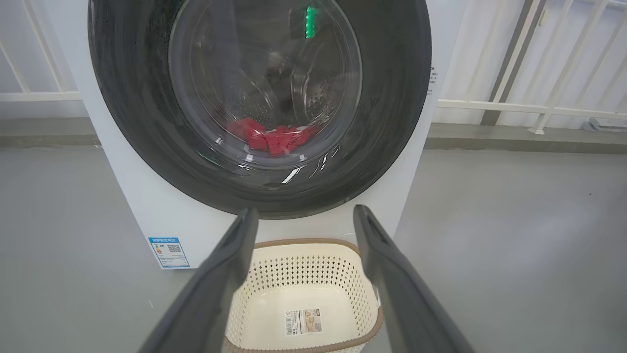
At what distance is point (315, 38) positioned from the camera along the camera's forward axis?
0.374m

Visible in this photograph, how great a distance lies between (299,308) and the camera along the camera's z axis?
1.750 feet

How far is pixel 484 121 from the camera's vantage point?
1.374 m

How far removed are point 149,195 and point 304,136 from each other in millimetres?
321

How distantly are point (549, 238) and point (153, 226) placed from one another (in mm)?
1248

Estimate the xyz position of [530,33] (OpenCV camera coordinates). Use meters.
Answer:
(1.069, -0.764, 1.106)

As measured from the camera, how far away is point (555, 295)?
65.3cm

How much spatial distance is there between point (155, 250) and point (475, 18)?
157.4 centimetres

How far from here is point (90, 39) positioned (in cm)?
28.4

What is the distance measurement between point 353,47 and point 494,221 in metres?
0.886

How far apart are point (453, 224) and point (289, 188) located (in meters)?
0.695

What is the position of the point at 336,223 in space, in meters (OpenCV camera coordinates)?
(0.050, 0.080, 0.537)

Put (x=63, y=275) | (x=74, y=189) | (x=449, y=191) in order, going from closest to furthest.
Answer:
1. (x=63, y=275)
2. (x=74, y=189)
3. (x=449, y=191)

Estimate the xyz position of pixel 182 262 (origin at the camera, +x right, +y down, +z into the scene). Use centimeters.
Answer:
(-31.2, 17.6, 55.9)

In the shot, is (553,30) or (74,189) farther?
(553,30)

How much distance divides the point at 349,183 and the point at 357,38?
0.240 metres

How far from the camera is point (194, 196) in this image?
1.424ft

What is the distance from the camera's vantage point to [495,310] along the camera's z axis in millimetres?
596

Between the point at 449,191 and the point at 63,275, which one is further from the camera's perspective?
the point at 449,191

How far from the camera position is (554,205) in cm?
97.0

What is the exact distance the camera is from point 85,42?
11.77 inches

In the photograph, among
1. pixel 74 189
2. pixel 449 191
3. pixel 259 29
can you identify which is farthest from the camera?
pixel 449 191

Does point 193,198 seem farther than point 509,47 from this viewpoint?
No
